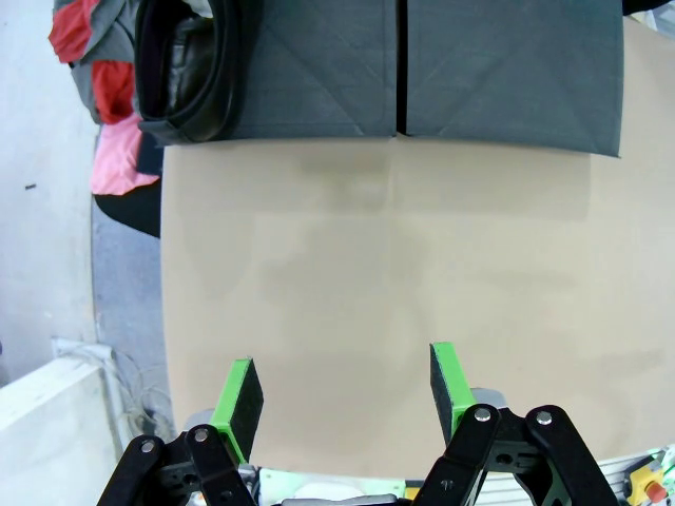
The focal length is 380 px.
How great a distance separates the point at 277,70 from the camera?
292 mm

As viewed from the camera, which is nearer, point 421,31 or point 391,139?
point 421,31

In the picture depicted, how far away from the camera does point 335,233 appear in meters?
0.381

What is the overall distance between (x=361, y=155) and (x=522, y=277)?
21.1 centimetres

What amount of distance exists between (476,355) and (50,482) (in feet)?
5.086

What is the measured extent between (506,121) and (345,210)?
0.577ft

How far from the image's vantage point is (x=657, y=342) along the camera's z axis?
1.216ft

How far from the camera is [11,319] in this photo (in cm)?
143.9

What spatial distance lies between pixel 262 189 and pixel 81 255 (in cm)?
138.7

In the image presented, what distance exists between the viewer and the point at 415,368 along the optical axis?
1.293ft

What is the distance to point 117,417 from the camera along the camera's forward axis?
4.688 ft

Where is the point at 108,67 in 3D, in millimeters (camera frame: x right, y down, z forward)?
(-467, -385, 604)

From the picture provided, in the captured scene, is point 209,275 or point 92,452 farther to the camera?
point 92,452

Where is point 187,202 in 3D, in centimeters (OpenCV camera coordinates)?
(-16.4, -6.0, 38.7)

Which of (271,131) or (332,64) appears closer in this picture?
(332,64)

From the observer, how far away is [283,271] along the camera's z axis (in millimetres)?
389

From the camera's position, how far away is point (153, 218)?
85.7 cm
